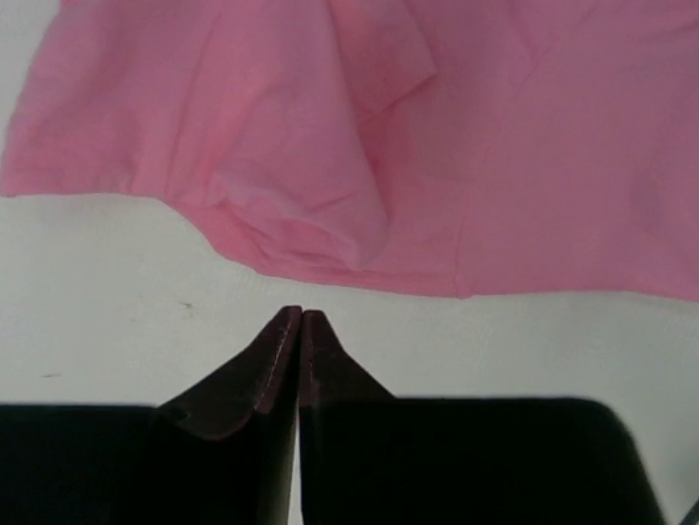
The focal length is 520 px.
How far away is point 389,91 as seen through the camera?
0.993 ft

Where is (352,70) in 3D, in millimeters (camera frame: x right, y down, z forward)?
(1, -111, 299)

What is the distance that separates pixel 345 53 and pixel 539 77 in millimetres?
111

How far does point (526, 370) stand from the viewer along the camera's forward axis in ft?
1.221

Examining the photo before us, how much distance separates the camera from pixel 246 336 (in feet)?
1.218

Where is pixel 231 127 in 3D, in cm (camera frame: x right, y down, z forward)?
(-7.2, -8.2, 31.0)

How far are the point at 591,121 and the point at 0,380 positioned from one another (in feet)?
1.512

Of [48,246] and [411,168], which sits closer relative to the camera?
[411,168]

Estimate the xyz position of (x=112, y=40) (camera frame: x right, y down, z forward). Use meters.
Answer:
(-0.139, -0.130, 0.293)

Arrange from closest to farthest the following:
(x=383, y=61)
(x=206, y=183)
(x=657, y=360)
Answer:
(x=383, y=61)
(x=206, y=183)
(x=657, y=360)

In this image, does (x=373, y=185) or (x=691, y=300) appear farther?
(x=691, y=300)

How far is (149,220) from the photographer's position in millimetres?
339

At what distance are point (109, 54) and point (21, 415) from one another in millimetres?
318

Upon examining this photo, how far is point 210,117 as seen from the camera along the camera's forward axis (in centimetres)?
30.9

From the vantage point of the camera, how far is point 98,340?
376mm

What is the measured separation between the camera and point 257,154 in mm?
312

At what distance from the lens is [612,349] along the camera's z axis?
36.4 cm

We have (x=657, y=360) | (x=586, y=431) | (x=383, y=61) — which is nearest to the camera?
(x=586, y=431)

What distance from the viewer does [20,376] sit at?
1.280 feet

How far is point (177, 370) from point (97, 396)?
0.239 ft

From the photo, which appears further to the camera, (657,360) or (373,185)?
(657,360)

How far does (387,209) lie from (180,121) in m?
0.139

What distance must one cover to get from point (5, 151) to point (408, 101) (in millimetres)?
240
